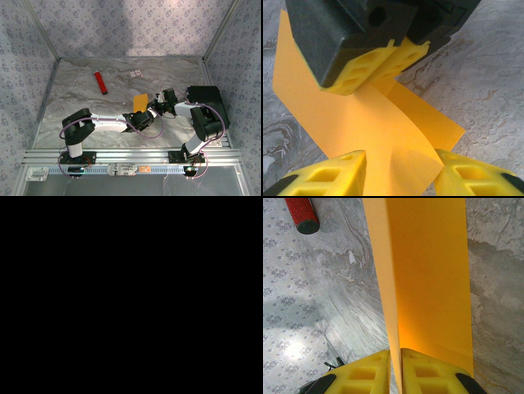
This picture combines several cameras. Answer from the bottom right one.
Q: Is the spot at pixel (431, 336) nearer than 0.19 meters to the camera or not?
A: Yes
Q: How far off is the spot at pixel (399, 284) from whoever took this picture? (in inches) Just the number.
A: 5.1
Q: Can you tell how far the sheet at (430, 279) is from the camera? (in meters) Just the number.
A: 0.105
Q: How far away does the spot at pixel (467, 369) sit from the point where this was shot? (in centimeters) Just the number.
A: 10.2
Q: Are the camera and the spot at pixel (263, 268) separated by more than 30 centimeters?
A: Yes
